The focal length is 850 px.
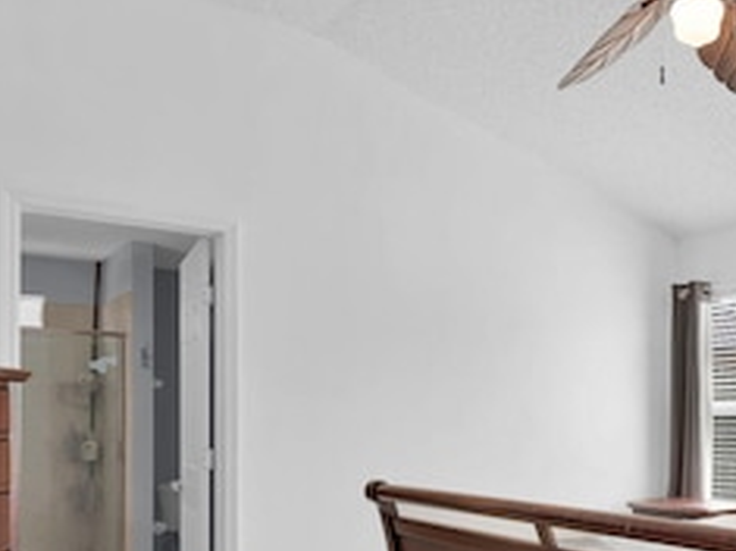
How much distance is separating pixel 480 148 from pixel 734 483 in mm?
2497

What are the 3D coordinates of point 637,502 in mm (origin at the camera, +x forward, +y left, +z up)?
(4697, -1559, -1326)

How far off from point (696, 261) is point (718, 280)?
0.25 meters

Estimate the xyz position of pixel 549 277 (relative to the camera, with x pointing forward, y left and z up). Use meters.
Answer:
(4.82, -1.04, -0.01)

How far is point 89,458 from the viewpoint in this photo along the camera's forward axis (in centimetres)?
657

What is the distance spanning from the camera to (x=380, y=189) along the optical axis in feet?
14.3

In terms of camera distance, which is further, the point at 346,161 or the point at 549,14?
the point at 346,161

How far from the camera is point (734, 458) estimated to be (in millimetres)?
4806

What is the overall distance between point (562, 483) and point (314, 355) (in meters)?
1.64

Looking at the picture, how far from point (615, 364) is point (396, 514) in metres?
2.43

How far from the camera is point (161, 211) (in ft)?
12.7

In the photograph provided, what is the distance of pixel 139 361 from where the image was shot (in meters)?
6.16

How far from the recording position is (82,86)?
3.87m

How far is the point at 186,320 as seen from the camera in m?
4.42

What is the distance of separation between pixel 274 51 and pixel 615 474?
2.90m

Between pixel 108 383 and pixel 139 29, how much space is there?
3318 mm

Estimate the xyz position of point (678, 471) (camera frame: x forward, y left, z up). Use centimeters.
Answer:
(486, -187, -118)

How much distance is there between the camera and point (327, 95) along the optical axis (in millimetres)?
4288

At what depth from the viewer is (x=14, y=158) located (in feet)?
12.2
